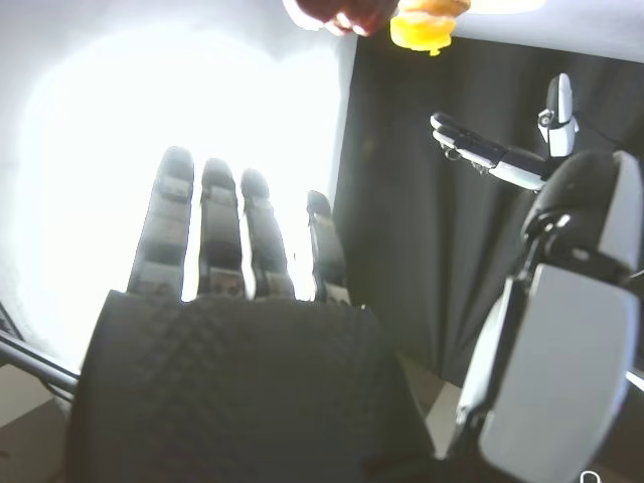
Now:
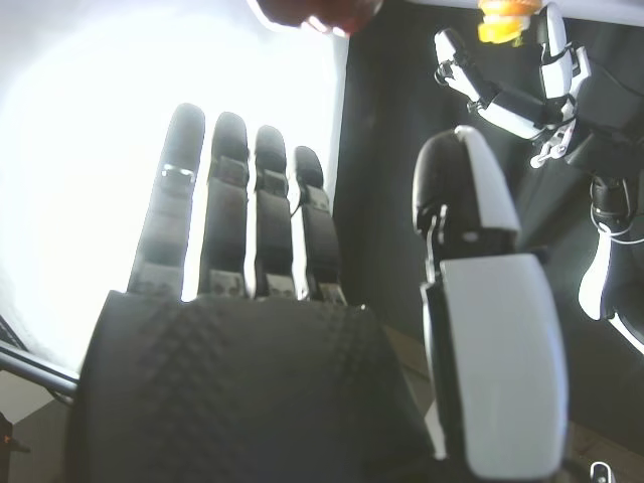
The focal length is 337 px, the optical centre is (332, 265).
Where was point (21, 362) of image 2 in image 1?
[18, 351]
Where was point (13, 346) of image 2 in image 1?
[11, 336]
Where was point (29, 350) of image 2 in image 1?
[26, 341]
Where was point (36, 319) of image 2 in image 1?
[36, 310]
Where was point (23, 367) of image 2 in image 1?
[19, 356]
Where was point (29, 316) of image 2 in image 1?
[30, 306]
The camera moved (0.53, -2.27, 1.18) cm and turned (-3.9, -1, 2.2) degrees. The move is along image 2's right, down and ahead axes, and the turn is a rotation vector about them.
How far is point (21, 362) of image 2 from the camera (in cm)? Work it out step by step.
Same point in image 1: (18, 351)
Lens distortion: too large to triangulate
Depth ≈ 34.4 cm
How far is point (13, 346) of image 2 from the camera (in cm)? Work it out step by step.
Same point in image 1: (11, 336)
Lens distortion: too large to triangulate
Depth ≈ 35.2 cm
